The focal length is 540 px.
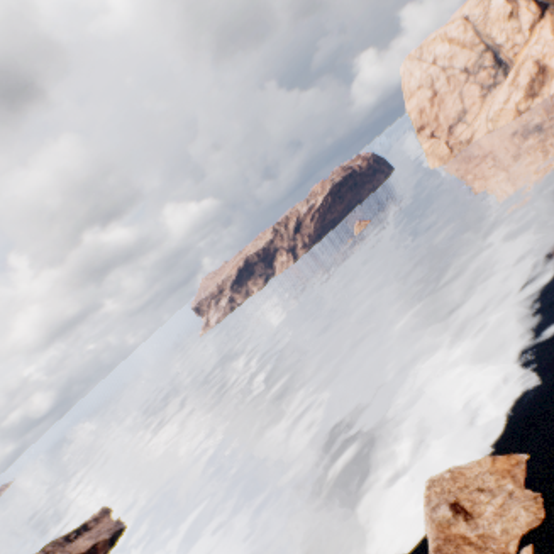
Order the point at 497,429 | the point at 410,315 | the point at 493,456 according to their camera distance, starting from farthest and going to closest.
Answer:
the point at 410,315
the point at 497,429
the point at 493,456

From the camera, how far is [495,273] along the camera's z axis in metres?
67.9

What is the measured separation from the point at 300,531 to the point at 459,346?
26387 mm

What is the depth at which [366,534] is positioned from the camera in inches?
1644

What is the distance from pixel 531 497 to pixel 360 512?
17.1 meters

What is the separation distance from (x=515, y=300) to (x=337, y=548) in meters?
33.0

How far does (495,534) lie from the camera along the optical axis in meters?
31.7

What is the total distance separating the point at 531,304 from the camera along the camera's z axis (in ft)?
180

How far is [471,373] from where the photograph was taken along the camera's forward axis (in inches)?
2032

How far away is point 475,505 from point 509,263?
40.5 meters

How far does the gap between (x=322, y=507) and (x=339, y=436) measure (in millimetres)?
11606

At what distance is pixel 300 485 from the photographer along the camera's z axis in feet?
188

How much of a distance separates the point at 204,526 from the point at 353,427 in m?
24.6

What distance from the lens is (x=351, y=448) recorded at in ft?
185

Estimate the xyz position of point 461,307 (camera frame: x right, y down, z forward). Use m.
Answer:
(23.29, 4.06, 66.55)

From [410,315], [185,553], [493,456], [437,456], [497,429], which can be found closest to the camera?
[493,456]

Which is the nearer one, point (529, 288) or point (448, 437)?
point (448, 437)

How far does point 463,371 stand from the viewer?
53073 millimetres

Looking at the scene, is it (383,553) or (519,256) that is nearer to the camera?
(383,553)

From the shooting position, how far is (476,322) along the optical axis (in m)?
60.1

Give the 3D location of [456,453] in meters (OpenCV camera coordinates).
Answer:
(15.16, 14.83, 42.53)

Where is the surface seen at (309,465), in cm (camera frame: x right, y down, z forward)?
(379, 2200, 6013)

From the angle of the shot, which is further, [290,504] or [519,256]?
[519,256]
